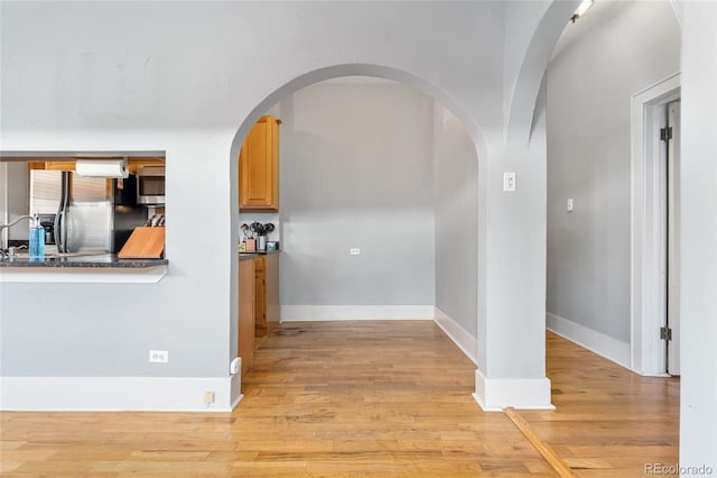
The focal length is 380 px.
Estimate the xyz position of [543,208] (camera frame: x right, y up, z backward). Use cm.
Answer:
(121, 20, -247)

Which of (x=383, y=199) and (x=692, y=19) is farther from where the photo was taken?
(x=383, y=199)

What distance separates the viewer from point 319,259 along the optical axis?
5.14 meters

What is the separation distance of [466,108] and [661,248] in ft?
6.65

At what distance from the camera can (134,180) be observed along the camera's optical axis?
182 inches

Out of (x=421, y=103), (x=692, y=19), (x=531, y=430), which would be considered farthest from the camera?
(x=421, y=103)

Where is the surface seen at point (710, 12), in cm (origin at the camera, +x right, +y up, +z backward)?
(85, 54, -91)

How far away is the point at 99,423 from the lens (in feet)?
7.30

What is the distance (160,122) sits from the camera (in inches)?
95.2

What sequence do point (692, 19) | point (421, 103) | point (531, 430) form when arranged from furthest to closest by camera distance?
point (421, 103), point (531, 430), point (692, 19)

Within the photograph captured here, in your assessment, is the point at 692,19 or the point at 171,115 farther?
the point at 171,115

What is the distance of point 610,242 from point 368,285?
9.25 ft

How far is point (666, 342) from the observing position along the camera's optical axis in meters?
3.01

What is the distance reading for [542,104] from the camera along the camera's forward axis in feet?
8.02

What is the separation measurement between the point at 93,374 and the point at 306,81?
233cm

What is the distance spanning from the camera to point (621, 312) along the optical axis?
3281 mm

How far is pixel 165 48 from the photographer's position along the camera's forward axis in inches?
95.1

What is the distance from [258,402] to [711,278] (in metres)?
2.42

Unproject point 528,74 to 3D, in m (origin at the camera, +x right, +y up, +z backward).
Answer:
(1.00, 0.97, -2.23)

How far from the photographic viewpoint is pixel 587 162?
3736 millimetres

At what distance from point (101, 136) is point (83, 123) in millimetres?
138

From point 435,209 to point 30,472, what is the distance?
4.49 meters

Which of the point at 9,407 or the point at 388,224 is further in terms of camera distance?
the point at 388,224
